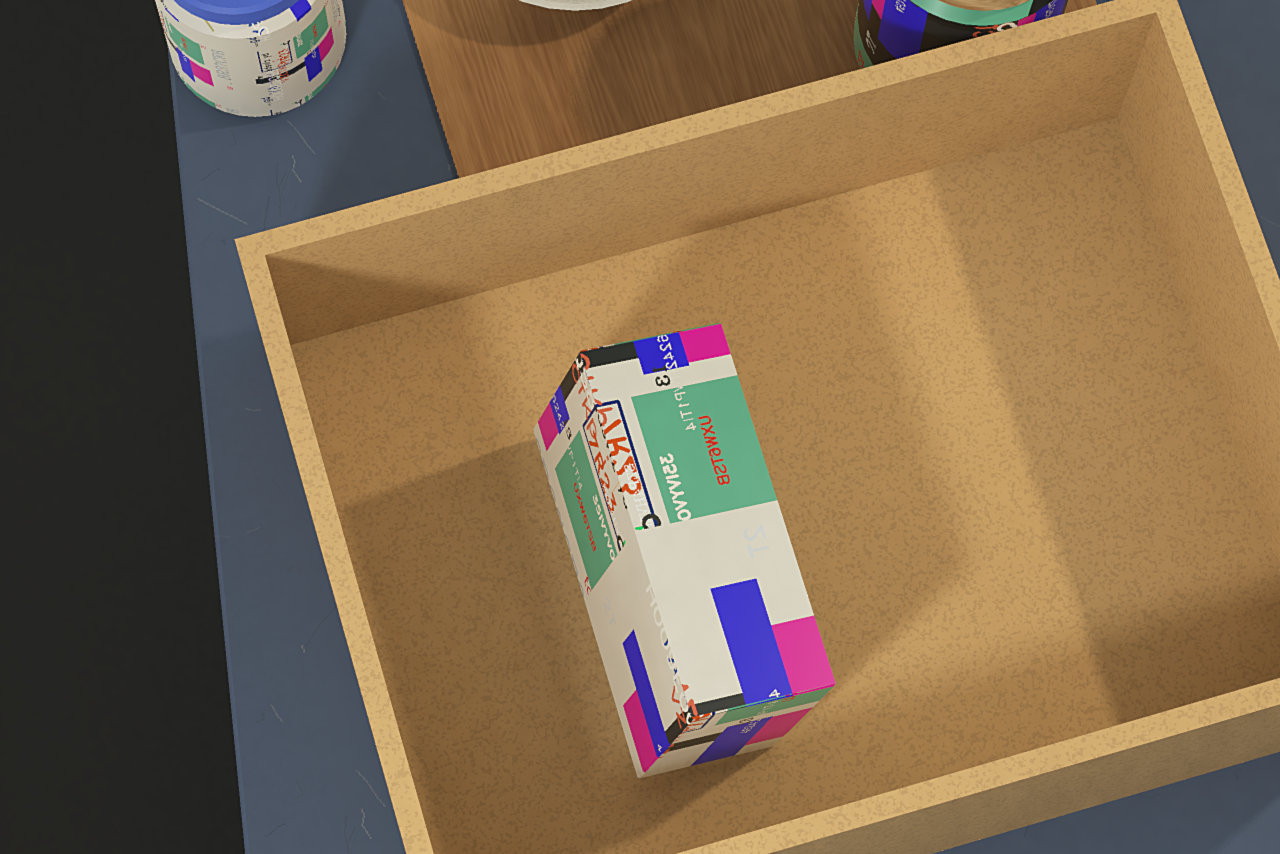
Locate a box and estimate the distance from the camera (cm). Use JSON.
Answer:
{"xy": [681, 550], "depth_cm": 146.0}

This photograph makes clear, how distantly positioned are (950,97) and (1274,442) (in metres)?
0.197

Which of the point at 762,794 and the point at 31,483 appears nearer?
the point at 762,794

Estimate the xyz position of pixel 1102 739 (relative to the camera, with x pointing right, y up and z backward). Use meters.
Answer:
(0.180, -0.121, -1.421)

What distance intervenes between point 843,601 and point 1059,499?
10.4 centimetres

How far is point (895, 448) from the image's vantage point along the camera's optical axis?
157.6 cm

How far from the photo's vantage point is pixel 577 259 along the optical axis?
5.218 feet

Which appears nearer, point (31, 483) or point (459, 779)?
point (459, 779)

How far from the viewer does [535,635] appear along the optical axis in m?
1.550

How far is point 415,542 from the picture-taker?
5.123ft

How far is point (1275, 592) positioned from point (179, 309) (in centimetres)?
94.9

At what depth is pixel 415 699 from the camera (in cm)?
154.2

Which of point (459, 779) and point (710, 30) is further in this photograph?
point (710, 30)

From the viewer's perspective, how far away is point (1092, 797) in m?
1.511

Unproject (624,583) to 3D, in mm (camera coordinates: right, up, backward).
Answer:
(-6, -63, -1484)

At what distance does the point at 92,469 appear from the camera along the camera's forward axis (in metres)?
2.280

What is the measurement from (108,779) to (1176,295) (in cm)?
88.0

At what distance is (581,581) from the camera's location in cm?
153.9
